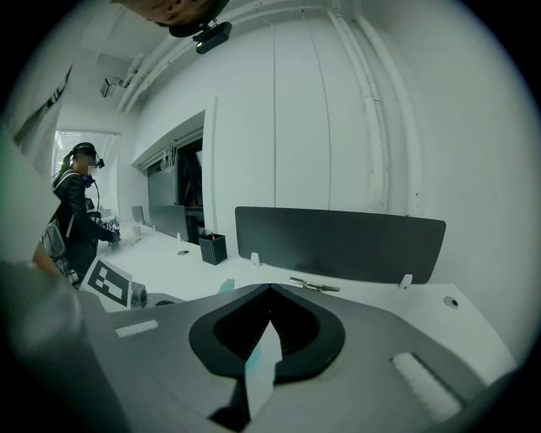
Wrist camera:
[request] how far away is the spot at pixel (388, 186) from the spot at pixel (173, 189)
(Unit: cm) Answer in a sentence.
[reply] The real-world distance between the spot at pixel (173, 189) and the spot at pixel (388, 186) is approximately 206.3 cm.
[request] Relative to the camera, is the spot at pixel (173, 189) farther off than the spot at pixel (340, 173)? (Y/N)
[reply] Y
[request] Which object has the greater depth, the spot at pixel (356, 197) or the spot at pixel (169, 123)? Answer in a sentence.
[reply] Looking at the spot at pixel (356, 197) and the spot at pixel (169, 123), the one further back is the spot at pixel (169, 123).
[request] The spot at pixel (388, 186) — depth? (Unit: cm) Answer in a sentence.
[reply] The spot at pixel (388, 186) sits 46.2 cm from the camera.
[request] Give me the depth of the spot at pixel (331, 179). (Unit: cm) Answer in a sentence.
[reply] The distance from the camera to the spot at pixel (331, 179) is 59.0 cm.
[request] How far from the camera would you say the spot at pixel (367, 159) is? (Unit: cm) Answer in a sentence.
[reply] Measured from the camera, the spot at pixel (367, 159) is 50.3 cm away.
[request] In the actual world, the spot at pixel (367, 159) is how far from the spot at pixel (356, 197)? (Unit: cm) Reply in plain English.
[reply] Straight-line distance, the spot at pixel (367, 159) to the spot at pixel (356, 197): 19.8 cm.
